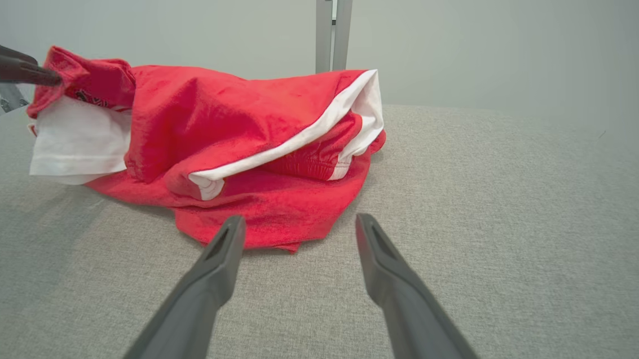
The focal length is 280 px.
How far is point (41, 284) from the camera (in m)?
0.22
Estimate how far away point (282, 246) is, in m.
0.22
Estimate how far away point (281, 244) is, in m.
0.22
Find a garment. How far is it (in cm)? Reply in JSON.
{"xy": [215, 145], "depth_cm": 22.3}
